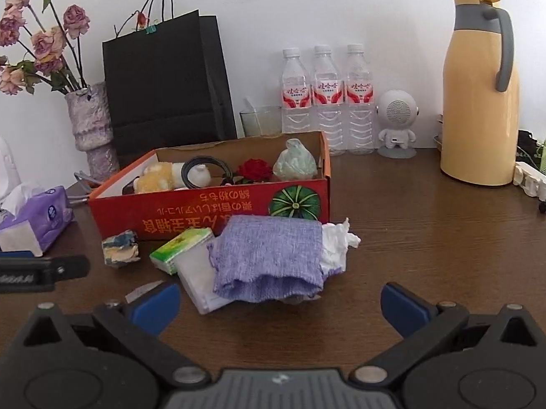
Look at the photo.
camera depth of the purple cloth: 24.3 centimetres.
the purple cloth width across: 9.3 centimetres.
